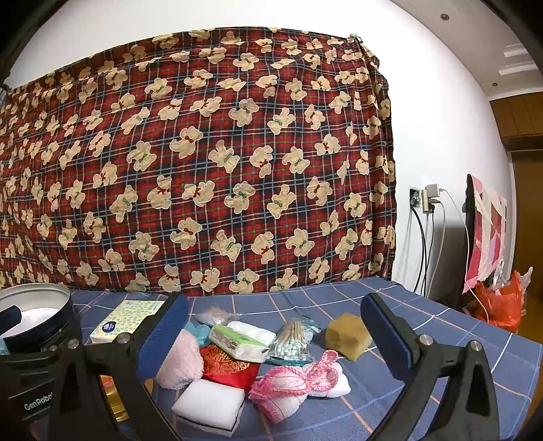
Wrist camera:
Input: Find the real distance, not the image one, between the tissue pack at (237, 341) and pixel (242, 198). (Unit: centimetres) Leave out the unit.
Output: 33.4
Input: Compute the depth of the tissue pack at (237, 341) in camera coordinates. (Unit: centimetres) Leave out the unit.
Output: 21.6
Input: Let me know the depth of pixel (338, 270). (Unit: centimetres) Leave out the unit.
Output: 57.7
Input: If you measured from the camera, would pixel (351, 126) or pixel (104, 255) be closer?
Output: pixel (104, 255)
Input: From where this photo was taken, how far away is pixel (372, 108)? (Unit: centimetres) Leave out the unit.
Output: 53.8
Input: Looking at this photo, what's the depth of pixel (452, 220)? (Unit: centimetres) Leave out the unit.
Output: 71.8
